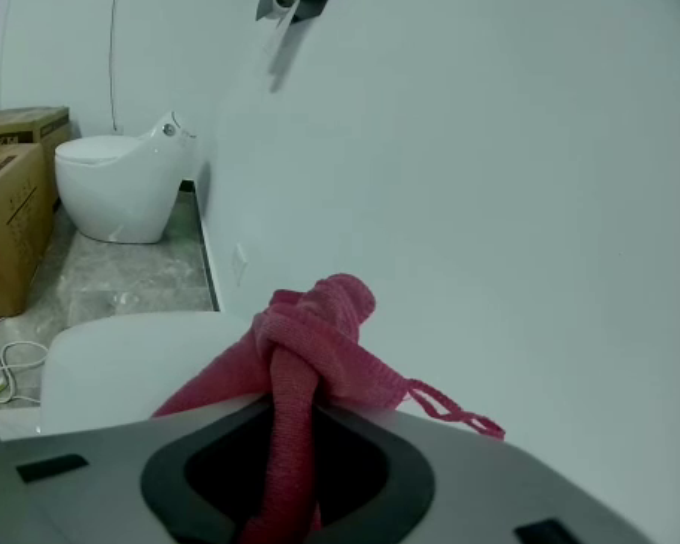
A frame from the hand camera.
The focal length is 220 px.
- distance pixel (194, 221) to the cloth near (312, 340): 1.41 metres
- the cloth near (312, 340) camera depth: 0.10 metres
- closest between pixel (483, 353) and pixel (267, 362): Pixel (267, 362)
- shallower of pixel (348, 401) and pixel (428, 242): Pixel (348, 401)
- lens-to-pixel (334, 145) distance: 0.31 metres
- more remote of pixel (194, 221) and pixel (303, 422): Pixel (194, 221)
